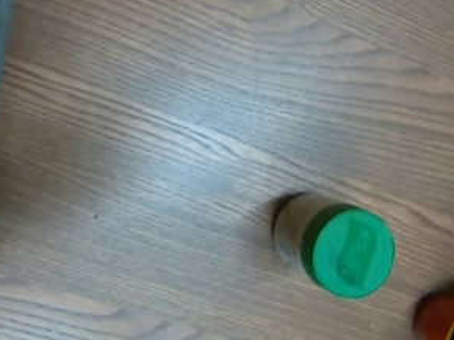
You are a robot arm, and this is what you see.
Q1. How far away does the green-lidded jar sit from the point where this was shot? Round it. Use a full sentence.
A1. The green-lidded jar has a depth from the camera of 36 cm.

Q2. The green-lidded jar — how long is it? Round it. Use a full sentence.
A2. The estimated length of the green-lidded jar is 10 cm.

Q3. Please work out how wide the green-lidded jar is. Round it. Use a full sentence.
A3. From the image, the width of the green-lidded jar is estimated at 6 cm.

